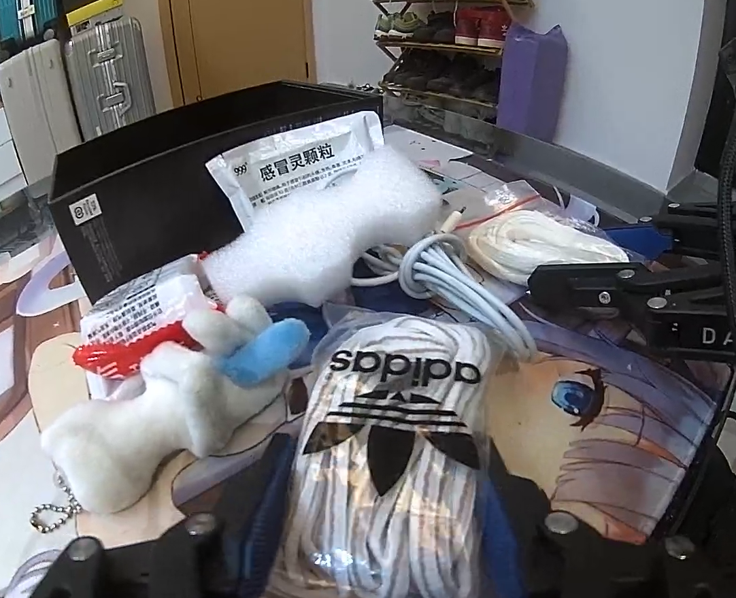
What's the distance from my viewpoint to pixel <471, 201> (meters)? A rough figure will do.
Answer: Approximately 0.27 meters.
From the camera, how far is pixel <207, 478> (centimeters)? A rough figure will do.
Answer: The depth is 12 centimeters.
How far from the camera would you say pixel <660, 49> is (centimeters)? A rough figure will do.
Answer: Approximately 98 centimeters.
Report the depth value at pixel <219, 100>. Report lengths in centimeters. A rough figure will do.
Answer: Roughly 26 centimeters.
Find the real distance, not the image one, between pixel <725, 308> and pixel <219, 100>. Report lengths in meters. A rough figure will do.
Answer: I get 0.31 meters.
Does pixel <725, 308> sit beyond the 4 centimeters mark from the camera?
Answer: Yes.
